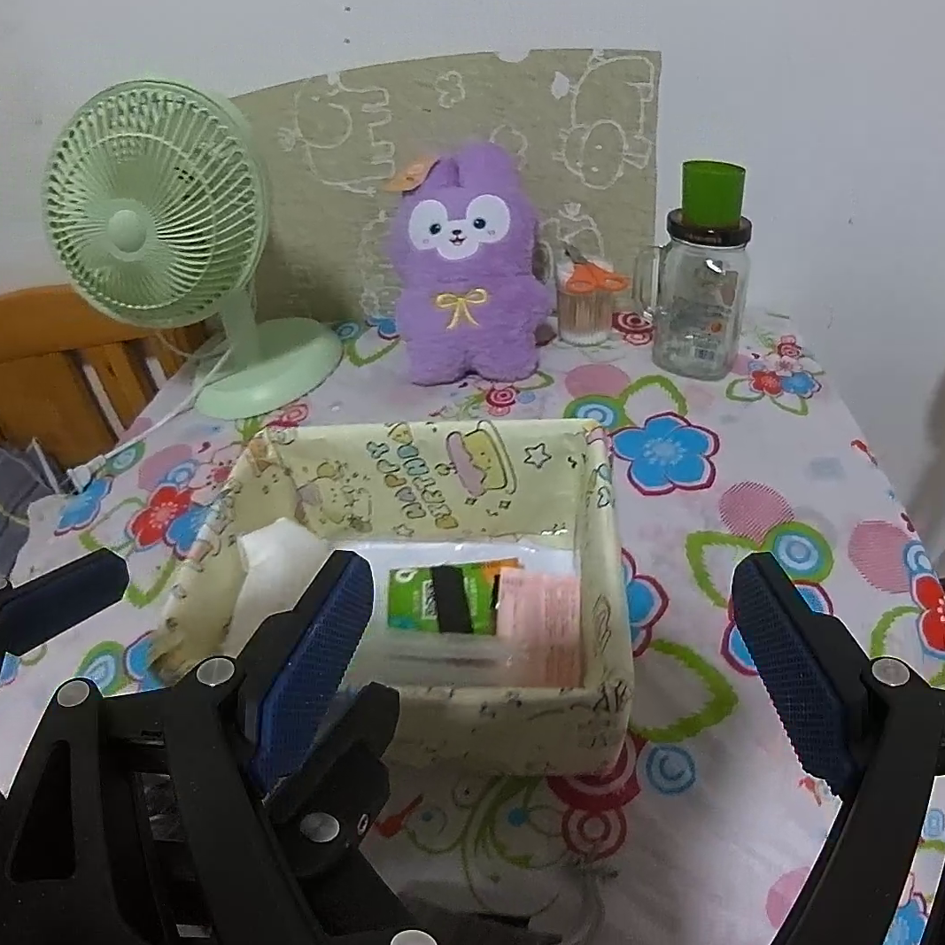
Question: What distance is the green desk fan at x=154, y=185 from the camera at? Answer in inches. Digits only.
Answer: 11.3

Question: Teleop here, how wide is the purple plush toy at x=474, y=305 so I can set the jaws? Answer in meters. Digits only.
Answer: 0.123

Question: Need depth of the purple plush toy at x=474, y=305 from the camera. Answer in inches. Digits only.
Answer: 17.8

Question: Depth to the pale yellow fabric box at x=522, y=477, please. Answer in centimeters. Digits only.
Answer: 29.2

